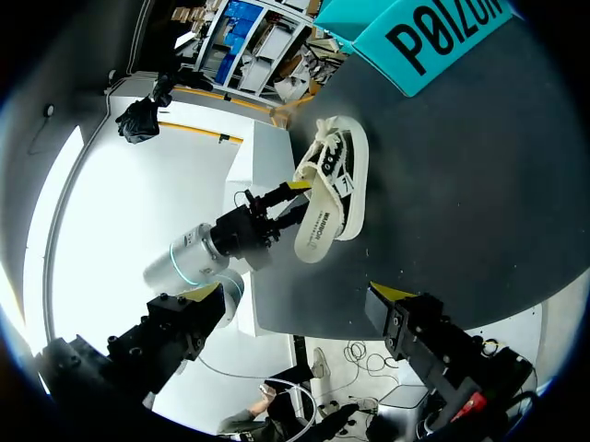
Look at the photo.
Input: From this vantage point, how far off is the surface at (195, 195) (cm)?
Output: About 158.5 centimetres.
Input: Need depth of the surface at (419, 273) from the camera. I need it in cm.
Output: 23.2 centimetres.
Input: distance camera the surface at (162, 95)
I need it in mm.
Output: Somewhere near 1277 millimetres.
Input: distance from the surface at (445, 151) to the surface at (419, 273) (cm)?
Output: About 18.3 centimetres apart.
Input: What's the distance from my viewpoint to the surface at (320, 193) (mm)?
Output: Close to 321 millimetres.
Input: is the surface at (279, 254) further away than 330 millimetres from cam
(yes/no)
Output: yes
